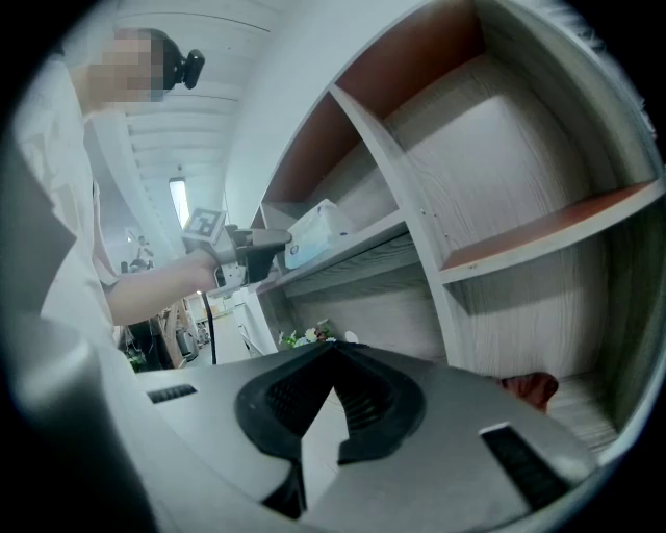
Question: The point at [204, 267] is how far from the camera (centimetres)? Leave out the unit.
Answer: 21.5

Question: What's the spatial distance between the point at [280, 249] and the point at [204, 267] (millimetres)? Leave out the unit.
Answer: 146

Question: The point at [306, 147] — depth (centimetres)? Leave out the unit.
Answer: 25.7

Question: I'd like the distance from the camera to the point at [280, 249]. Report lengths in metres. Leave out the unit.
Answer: 0.314

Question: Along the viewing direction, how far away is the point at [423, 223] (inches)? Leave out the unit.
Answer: 5.4

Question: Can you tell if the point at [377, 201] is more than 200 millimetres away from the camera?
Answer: yes

